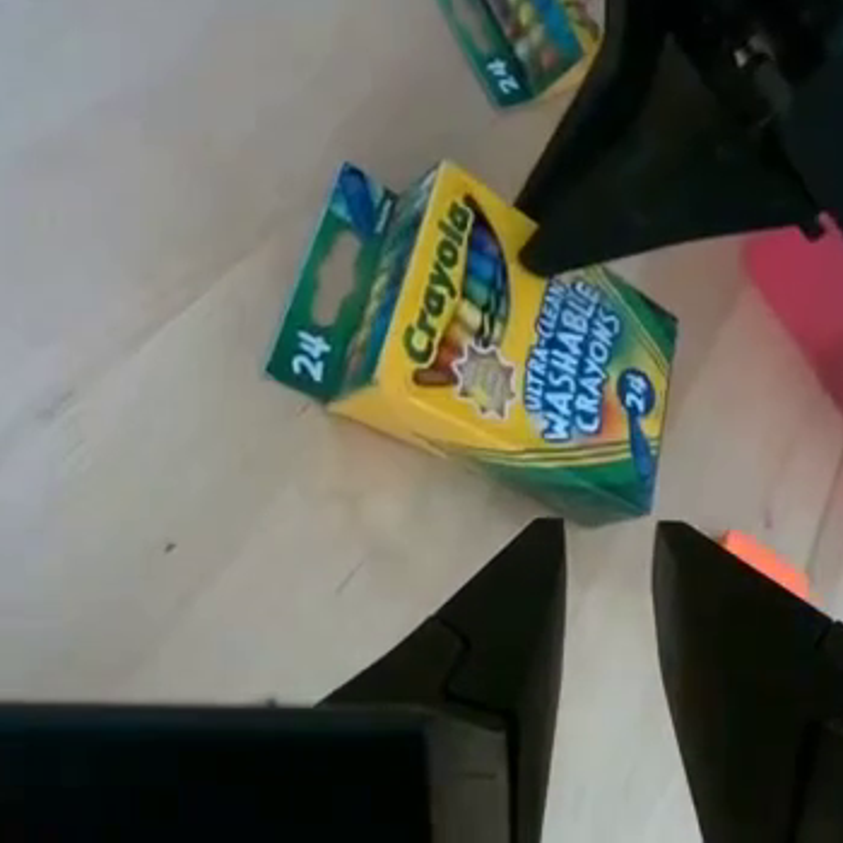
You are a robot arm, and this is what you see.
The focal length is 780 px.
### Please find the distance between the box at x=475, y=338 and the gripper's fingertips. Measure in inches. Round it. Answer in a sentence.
The box at x=475, y=338 sits 4in from the gripper's fingertips.

